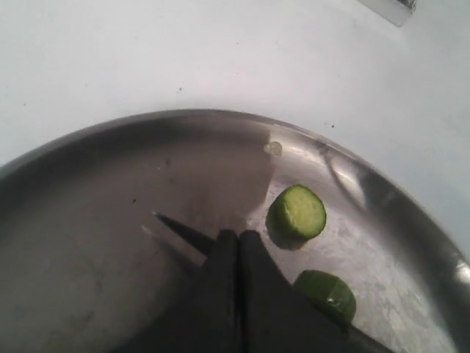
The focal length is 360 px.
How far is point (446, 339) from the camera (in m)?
0.161
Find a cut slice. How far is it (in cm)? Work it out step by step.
Location: (328, 293)
Edges: (300, 274), (354, 310)
Span in the image = √((354 - 300)² + (310 - 274)²) = 65 px
Actual span ≈ 2.5 cm
Distance from the camera = focal length × actual span / span in the image = 360 × 2.5 / 65 = 13.8 cm
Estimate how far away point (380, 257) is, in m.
0.170
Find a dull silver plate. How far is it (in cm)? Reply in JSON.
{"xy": [92, 268], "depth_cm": 11.9}
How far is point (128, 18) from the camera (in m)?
0.187
